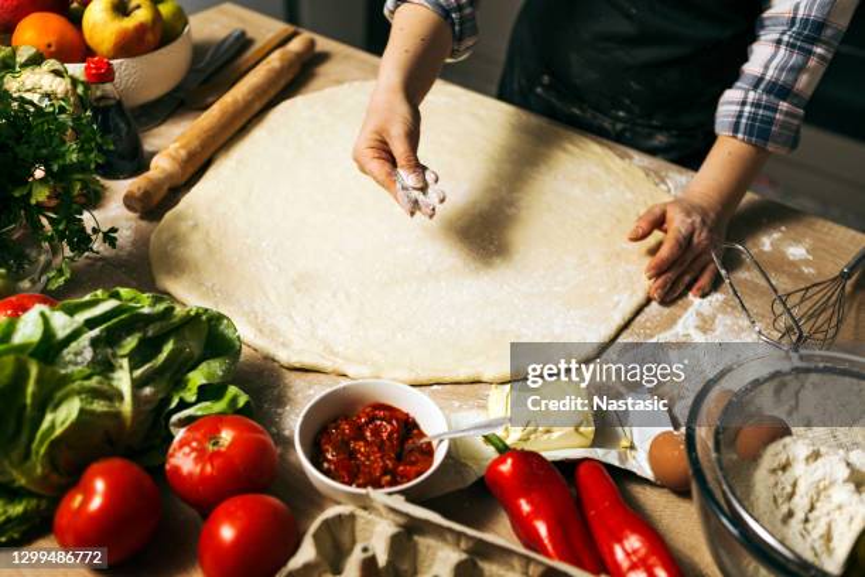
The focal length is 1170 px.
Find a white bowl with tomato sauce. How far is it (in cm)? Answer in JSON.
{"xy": [351, 408], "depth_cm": 97.8}
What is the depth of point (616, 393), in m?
1.05
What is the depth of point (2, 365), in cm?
86.0
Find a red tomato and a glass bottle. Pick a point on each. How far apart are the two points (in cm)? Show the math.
Red tomato: pixel (221, 460), depth ≈ 90.1 cm
Glass bottle: pixel (113, 122), depth ≈ 122.3 cm
Gap across the image ≈ 35.1 cm
Depth gap = 122.3 - 90.1 = 32.2 cm
Total distance = √(gap across the image² + depth gap²) = √(35.1² + 32.2²) = 47.6 cm
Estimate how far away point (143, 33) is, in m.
1.29
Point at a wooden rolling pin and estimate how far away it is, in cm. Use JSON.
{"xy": [216, 125], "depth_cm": 129.5}
